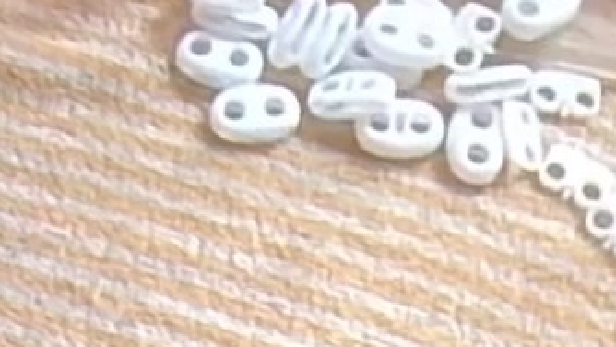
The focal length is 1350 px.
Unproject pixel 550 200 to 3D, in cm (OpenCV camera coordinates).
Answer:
(6.1, 0.7, 33.9)

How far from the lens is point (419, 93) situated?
35.0 cm

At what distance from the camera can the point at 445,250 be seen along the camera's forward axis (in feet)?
1.094

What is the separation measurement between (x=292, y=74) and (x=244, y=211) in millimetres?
39

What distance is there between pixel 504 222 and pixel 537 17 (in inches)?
2.16

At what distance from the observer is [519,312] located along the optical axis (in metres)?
0.326

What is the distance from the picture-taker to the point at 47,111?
0.344m

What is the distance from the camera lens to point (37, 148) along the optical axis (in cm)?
34.0

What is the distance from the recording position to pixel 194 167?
1.115 ft

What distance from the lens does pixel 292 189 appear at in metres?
0.338

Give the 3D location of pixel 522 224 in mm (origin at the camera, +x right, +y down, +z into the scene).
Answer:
(54, 13, 337)

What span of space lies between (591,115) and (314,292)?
8.9cm

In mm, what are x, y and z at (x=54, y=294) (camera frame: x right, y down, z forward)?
(-61, 29, 322)

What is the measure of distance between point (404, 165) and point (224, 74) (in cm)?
5.2

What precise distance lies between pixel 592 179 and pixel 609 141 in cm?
1.4

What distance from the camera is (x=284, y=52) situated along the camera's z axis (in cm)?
34.8

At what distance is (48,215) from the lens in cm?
33.1
